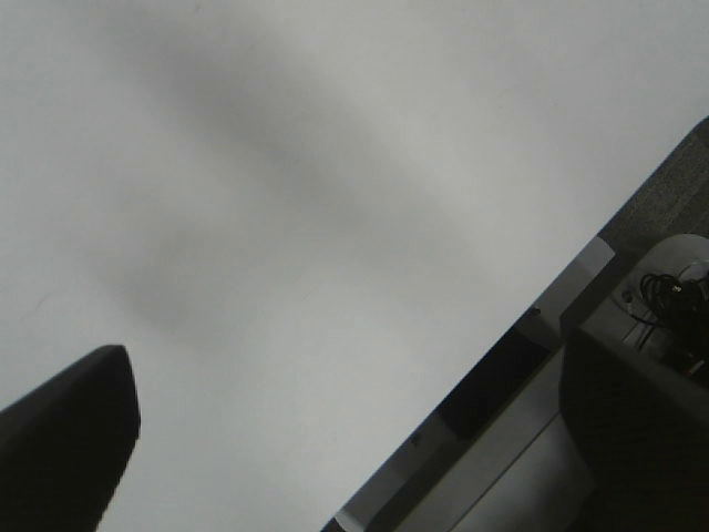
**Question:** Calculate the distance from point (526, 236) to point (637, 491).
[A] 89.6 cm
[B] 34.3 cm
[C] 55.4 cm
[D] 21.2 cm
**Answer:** [D]

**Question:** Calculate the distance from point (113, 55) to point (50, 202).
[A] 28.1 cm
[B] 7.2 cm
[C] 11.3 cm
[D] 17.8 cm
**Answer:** [B]

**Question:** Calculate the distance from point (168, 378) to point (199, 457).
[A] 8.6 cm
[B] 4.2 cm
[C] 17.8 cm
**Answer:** [B]

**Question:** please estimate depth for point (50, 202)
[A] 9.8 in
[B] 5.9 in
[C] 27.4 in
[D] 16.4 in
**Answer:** [A]

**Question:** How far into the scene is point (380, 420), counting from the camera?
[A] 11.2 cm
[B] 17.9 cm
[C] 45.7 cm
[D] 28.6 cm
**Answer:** [D]

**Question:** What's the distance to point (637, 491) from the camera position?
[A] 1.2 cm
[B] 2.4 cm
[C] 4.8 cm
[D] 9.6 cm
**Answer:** [D]

